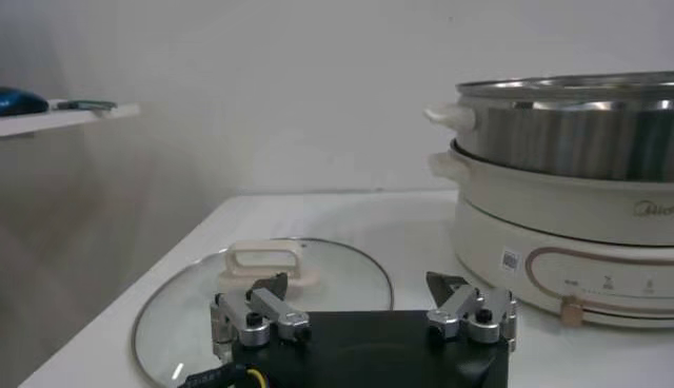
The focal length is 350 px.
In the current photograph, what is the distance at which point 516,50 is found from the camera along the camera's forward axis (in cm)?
63.0

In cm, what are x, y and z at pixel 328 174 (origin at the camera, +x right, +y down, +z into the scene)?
(-1.9, -5.4, 74.7)

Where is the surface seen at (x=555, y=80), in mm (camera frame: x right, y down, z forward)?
(305, -166, 481)

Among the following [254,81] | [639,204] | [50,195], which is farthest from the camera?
[50,195]

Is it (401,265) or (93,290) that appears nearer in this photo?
(401,265)

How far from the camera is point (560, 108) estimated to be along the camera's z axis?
28.2 cm

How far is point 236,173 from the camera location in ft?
2.50

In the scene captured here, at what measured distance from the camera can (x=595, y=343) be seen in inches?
12.16

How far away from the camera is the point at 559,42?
620 millimetres

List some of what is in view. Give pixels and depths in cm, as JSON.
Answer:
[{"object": "steamer", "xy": [569, 158], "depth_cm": 28.7}, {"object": "lid", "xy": [337, 272], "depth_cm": 44.5}]

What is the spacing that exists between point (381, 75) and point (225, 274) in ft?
1.54

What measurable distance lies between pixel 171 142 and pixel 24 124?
32.8 cm

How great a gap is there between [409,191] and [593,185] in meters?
0.46

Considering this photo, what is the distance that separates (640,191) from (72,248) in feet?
3.56

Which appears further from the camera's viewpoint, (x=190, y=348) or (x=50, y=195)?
(x=50, y=195)

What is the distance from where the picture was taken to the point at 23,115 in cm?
46.7

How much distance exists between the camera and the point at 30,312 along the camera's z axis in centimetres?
94.3

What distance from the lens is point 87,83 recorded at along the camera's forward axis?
2.350 feet
